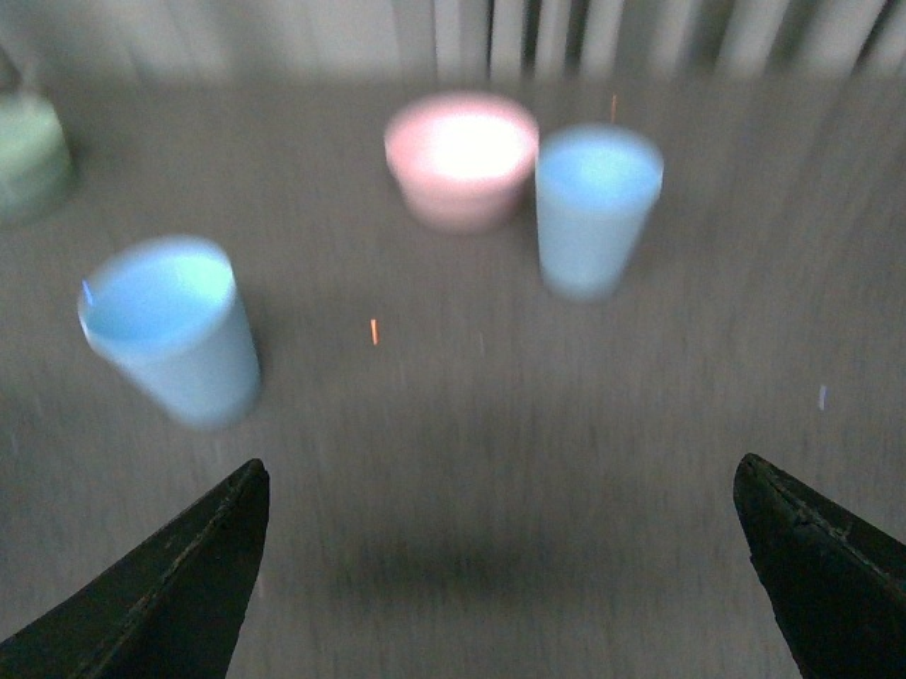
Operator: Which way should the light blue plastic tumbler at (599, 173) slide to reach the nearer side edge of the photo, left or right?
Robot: right
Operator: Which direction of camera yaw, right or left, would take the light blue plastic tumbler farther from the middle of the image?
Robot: left
